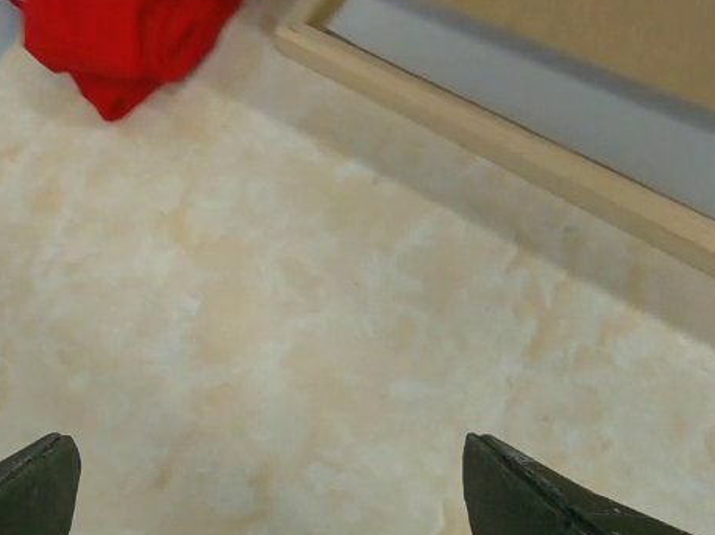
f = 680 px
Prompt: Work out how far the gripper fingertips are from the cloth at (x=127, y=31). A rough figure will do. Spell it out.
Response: Fourteen inches

